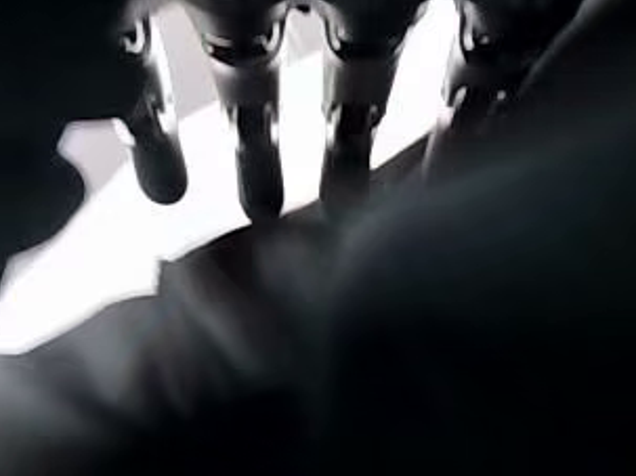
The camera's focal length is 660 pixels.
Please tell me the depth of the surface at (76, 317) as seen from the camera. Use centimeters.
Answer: 10.6
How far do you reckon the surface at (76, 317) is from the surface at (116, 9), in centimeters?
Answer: 6.7
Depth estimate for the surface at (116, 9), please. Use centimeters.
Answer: 5.1
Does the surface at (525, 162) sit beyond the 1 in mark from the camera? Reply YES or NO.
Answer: YES
